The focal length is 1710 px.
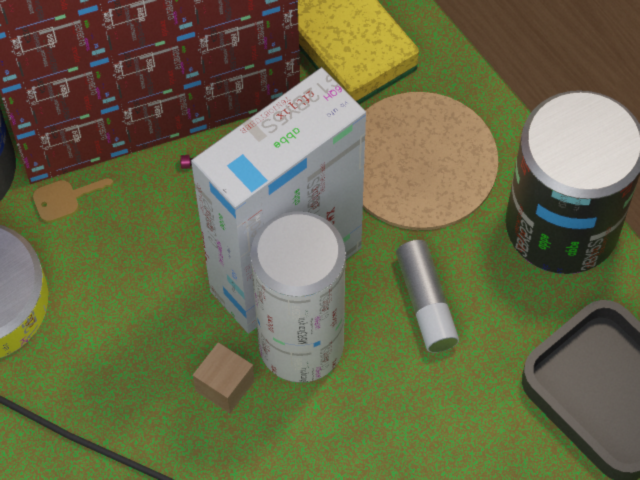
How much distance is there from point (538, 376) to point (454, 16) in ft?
3.788

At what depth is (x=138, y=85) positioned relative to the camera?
107.0 cm

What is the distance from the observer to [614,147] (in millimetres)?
1011

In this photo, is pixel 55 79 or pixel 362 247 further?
pixel 362 247

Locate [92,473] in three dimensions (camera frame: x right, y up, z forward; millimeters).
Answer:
(-138, -141, 1036)

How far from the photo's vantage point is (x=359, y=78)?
113.4cm

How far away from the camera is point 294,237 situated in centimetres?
95.8

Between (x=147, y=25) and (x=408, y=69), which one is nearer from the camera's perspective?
(x=147, y=25)

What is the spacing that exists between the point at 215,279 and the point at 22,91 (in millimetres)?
164

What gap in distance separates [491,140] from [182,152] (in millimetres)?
205

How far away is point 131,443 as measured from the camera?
1045mm

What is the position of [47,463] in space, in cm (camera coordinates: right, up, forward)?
(-16.5, -13.6, 103.9)

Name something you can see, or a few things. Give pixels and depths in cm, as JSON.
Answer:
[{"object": "block", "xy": [223, 378], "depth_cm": 103.6}, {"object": "can", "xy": [299, 295], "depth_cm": 94.6}]

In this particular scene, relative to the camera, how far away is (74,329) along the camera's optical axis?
42.50 inches

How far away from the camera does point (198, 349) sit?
1073 millimetres

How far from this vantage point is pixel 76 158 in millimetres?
1118

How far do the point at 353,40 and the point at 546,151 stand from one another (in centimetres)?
19.5

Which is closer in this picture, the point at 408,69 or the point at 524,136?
the point at 524,136
